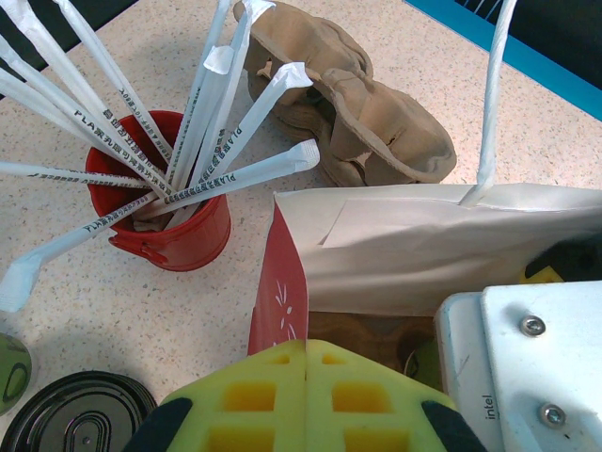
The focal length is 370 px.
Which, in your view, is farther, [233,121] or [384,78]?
[384,78]

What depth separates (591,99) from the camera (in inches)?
19.51

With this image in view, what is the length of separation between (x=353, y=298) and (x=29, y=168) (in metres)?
0.21

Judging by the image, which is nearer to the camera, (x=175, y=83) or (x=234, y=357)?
(x=234, y=357)

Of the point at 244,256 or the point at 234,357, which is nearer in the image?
the point at 234,357

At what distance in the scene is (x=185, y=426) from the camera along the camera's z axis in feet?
0.18

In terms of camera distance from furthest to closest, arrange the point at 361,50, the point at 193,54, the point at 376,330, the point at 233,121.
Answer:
the point at 193,54 > the point at 233,121 > the point at 361,50 > the point at 376,330

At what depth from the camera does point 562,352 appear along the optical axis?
8.6 cm

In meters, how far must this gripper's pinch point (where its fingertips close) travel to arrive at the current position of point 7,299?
0.13

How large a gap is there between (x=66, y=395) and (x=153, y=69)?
1.120 feet

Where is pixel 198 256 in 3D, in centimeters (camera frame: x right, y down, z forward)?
(-8.9, 2.7, 31.5)

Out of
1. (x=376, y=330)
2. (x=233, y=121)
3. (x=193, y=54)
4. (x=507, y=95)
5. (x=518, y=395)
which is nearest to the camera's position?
(x=518, y=395)

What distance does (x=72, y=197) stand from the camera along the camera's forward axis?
0.36 m

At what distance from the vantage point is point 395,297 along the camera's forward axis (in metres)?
0.25

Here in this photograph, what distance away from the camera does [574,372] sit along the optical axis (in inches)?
3.29

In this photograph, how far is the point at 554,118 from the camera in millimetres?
469

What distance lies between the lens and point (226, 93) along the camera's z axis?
223 mm

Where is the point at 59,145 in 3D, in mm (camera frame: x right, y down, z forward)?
(-248, -82, 373)

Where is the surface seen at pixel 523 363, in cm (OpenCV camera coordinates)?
(5.3, 3.3, 8.6)

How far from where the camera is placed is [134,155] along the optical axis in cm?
26.6

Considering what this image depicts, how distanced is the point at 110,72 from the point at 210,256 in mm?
169

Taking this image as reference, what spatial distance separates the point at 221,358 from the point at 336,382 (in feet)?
0.91

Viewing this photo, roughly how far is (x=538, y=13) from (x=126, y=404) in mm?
648

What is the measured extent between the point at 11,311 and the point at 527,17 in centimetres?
64.0

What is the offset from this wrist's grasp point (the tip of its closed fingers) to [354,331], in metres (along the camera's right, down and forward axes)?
(0.043, 0.054, 0.211)

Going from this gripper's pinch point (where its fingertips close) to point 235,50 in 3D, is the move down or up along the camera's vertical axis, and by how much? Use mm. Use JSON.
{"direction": "up", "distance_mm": 134}

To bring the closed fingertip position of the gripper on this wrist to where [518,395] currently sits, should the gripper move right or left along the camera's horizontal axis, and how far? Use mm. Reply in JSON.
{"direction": "right", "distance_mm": 49}
